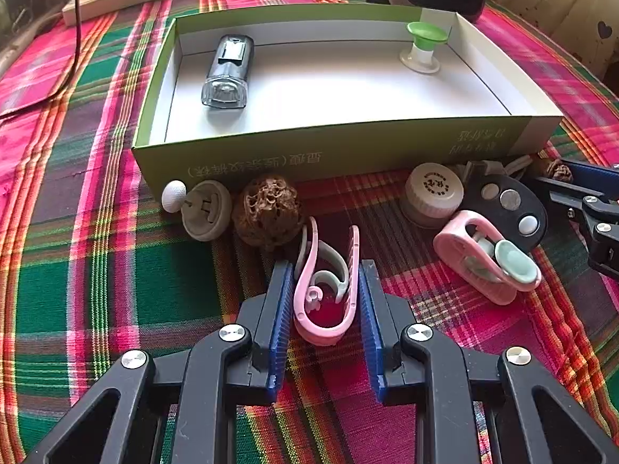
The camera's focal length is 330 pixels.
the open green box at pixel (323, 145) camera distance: 5.5 in
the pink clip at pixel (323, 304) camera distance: 4.3 in
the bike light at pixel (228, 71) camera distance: 7.0 in
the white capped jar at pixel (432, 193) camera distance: 5.5 in
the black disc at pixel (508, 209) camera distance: 5.3 in
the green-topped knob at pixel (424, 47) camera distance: 8.8 in
